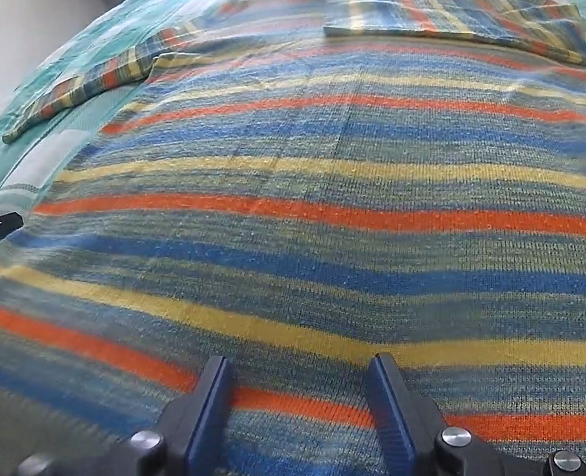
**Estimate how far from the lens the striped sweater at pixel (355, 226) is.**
Close to 0.138 m.

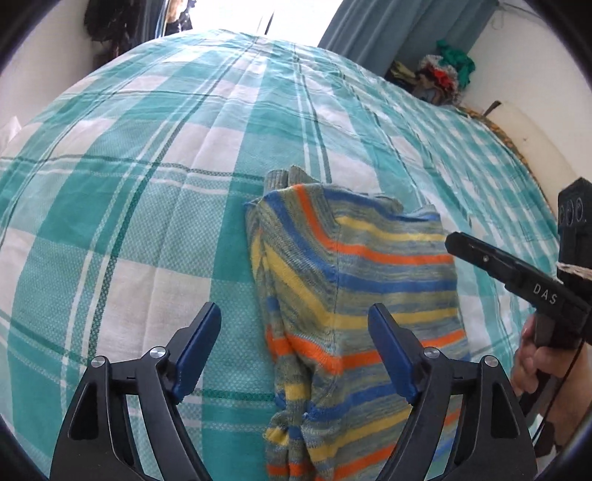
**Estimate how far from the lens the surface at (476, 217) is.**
Close to 0.419 m.

